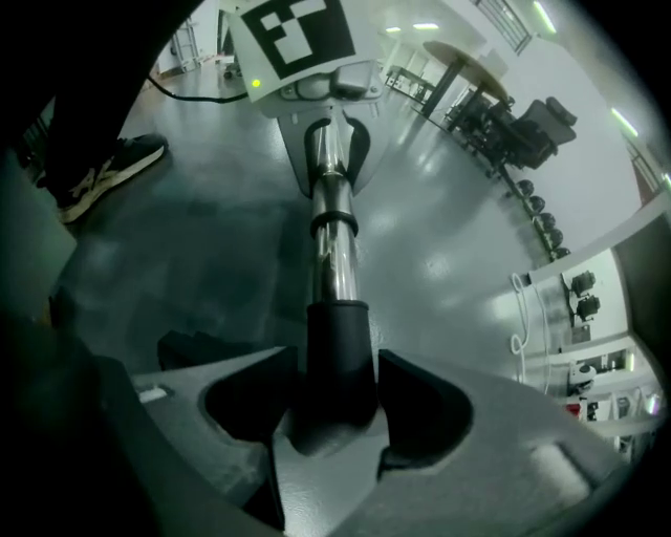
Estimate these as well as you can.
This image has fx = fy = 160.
<question>Please estimate how far the spot at (337, 205) lies from the spot at (284, 126). (Unit: millimetres)</question>
<answer>90</answer>
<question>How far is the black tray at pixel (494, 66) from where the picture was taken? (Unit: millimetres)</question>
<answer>not found</answer>
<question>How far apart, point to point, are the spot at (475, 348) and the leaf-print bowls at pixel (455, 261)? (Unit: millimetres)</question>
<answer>not in frame</answer>
